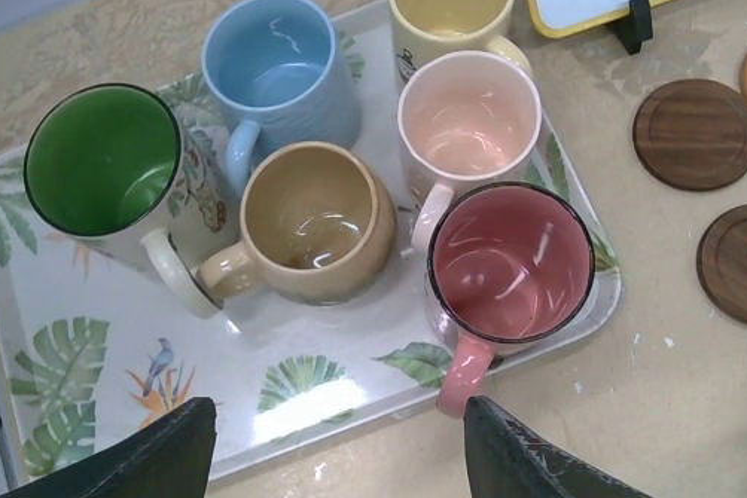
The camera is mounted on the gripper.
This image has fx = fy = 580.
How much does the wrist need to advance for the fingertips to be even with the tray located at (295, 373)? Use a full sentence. In the gripper's forward direction, the gap from the tips to the tray located at (295, 373) measures 17.0 cm.
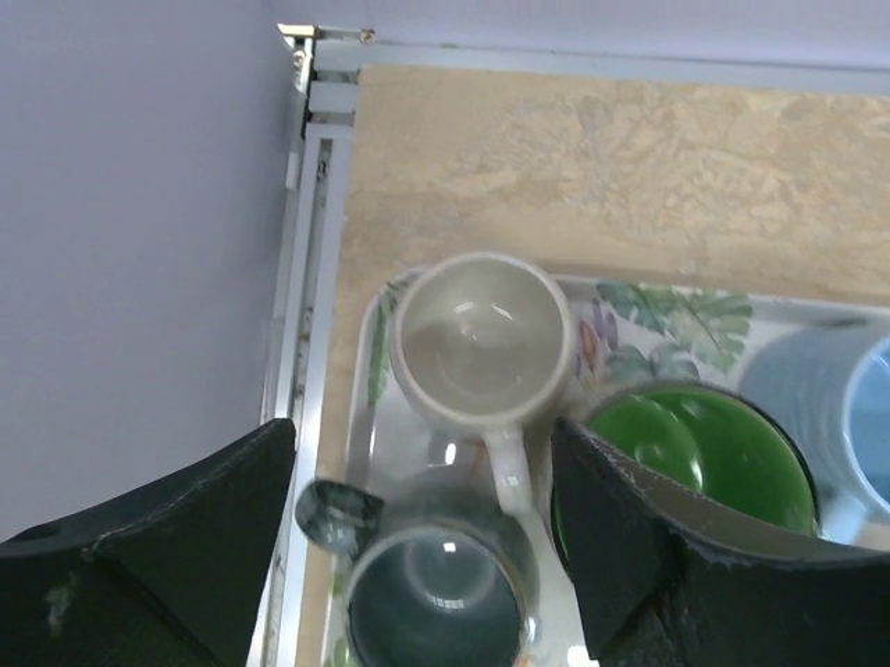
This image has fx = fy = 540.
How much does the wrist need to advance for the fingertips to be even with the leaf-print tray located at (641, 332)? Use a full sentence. In the gripper's forward direction, the gap from the tips to the leaf-print tray located at (641, 332) measures 13.6 cm.
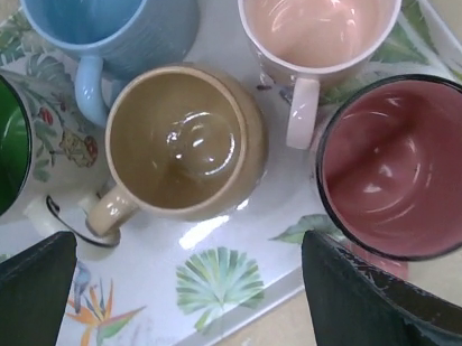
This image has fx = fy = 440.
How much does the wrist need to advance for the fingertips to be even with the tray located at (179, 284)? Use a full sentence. In the gripper's forward direction, the gap from the tips to the tray located at (179, 284) measures 8.3 cm.
